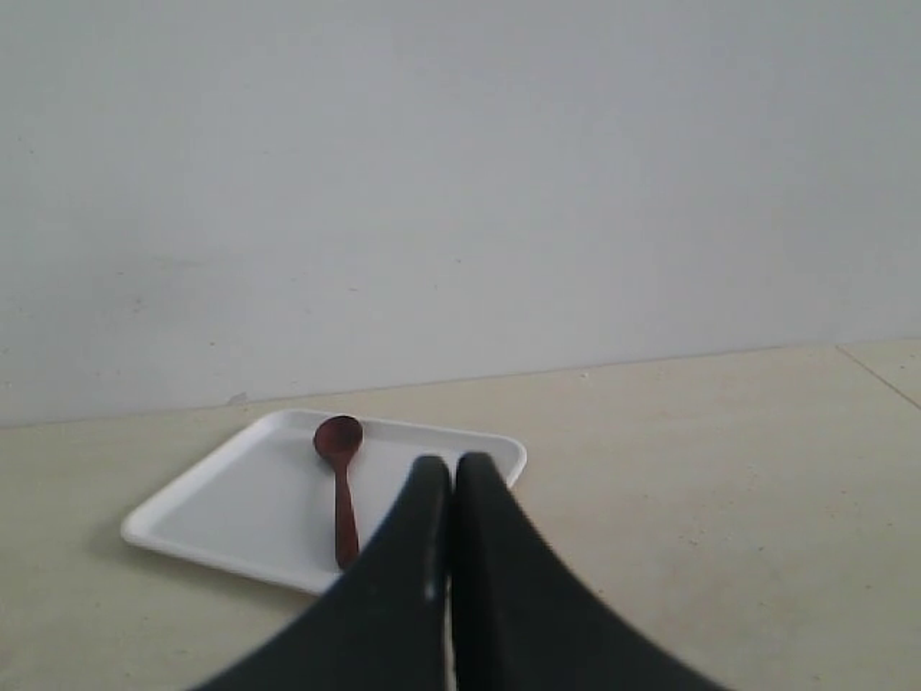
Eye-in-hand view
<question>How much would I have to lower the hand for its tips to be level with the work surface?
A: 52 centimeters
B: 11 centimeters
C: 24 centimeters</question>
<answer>C: 24 centimeters</answer>
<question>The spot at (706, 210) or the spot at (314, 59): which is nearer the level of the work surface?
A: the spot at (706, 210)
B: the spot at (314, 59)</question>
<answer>A: the spot at (706, 210)</answer>
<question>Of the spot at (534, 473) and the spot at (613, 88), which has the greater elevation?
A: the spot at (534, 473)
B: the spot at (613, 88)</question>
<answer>B: the spot at (613, 88)</answer>
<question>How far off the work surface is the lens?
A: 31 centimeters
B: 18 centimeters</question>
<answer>A: 31 centimeters</answer>
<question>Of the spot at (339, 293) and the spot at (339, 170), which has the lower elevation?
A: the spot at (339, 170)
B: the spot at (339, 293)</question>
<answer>B: the spot at (339, 293)</answer>
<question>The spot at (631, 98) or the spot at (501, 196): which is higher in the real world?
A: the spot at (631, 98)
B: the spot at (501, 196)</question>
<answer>A: the spot at (631, 98)</answer>
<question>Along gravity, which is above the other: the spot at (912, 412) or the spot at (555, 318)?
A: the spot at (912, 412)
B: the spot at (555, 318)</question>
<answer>B: the spot at (555, 318)</answer>
